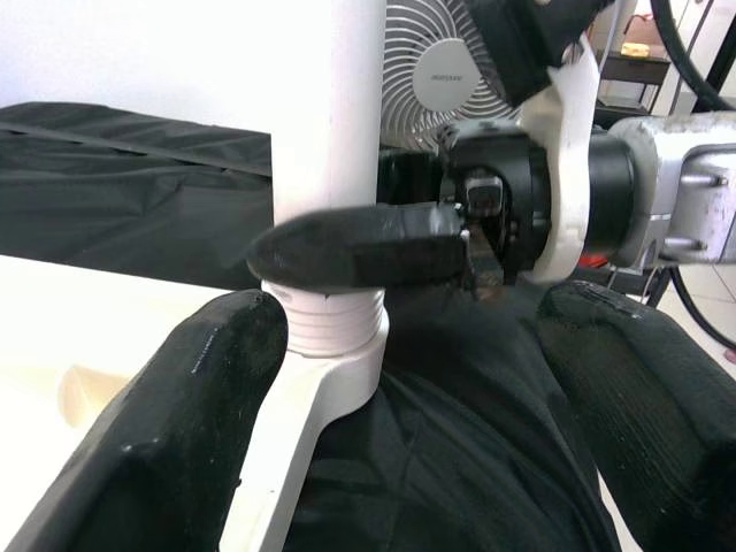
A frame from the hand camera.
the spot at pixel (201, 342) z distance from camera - 6.9 centimetres
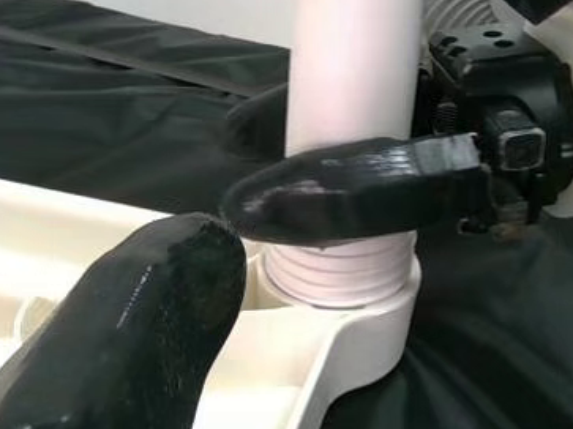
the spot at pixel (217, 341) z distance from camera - 9.1 centimetres
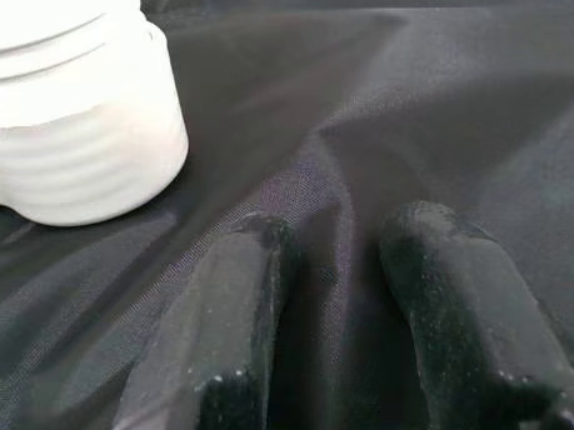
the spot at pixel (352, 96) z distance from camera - 13.9 centimetres
